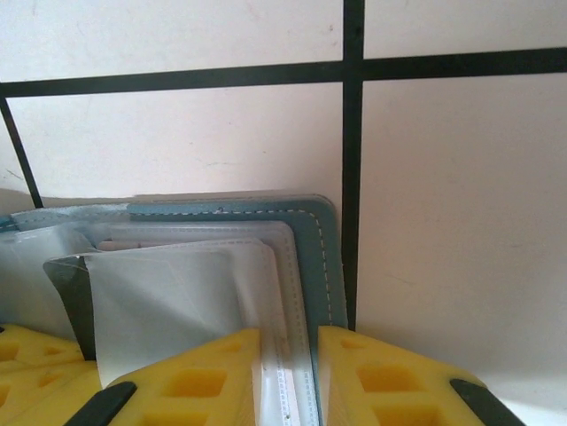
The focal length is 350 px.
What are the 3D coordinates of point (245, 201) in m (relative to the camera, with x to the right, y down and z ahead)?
(-0.009, -0.004, 0.086)

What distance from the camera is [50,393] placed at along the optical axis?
0.306 ft

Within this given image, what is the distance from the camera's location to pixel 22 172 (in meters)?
0.109

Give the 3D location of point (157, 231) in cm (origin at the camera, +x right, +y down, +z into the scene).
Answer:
(-3.3, 0.4, 9.2)

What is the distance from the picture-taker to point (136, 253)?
0.298ft

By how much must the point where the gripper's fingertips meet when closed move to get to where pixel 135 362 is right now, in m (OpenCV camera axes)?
(-0.044, 0.007, 0.006)

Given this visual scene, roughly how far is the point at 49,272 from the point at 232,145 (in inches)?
2.61

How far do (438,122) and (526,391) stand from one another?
2.70 inches

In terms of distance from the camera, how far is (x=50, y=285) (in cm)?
10.8

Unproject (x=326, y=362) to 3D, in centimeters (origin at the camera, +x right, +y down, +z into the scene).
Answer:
(0.9, 3.2, 7.6)

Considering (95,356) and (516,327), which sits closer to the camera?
(516,327)

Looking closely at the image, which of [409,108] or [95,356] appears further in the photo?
[95,356]

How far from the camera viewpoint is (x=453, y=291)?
0.260 feet

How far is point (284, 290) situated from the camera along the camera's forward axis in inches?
3.42

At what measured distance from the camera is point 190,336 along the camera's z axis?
0.094 meters

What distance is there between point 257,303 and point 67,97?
74mm

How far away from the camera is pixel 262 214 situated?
84 mm

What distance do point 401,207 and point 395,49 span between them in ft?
0.103

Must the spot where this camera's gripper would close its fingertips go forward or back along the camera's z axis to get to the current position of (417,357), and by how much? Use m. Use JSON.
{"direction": "back", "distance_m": 0.023}

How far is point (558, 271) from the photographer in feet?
0.231

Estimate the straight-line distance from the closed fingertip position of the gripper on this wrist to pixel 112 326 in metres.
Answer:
0.051

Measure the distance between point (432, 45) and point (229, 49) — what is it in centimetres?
4.0

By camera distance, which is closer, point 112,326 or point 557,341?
point 557,341

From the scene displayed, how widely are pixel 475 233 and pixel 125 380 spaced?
0.075 m

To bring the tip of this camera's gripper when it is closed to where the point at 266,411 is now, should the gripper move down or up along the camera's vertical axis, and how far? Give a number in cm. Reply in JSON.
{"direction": "down", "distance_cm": 2.2}
